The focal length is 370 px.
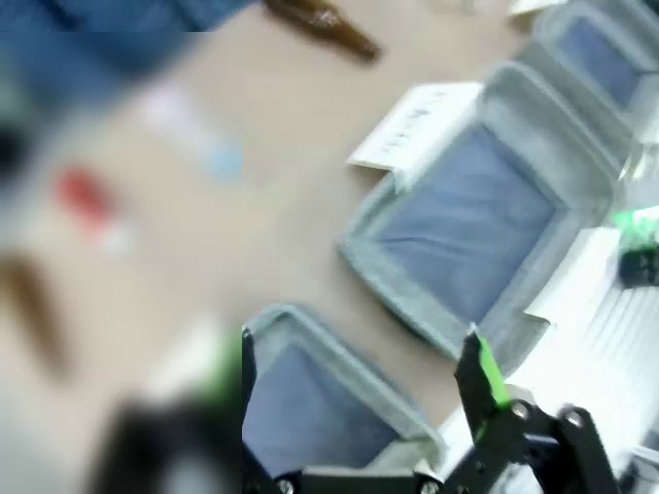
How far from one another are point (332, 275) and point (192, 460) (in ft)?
1.155

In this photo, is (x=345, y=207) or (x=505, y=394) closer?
(x=505, y=394)

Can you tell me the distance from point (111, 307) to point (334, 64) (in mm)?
440

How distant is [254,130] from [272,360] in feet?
0.956

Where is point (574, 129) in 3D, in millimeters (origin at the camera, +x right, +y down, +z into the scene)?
(285, -165, 362)

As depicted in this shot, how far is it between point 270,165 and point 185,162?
11.8 centimetres

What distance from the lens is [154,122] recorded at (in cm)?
45.9

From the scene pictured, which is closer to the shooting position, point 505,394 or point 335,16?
point 505,394

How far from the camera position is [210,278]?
43.2 centimetres

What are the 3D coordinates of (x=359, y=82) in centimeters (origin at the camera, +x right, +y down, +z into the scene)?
(3.1, -24.5, 45.6)

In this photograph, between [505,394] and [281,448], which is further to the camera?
[281,448]

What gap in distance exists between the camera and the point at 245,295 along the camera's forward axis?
0.428m

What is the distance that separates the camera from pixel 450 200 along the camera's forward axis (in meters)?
0.417

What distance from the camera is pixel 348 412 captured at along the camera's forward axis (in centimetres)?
39.0

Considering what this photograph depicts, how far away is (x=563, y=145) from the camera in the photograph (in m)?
0.384

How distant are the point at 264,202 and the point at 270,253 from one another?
0.066 meters

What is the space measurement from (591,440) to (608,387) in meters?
0.557

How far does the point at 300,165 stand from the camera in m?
0.448

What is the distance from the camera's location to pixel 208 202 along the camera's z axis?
1.470 ft

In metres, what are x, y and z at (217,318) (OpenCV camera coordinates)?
(-0.141, 0.062, 0.423)

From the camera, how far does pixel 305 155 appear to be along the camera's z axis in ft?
1.471
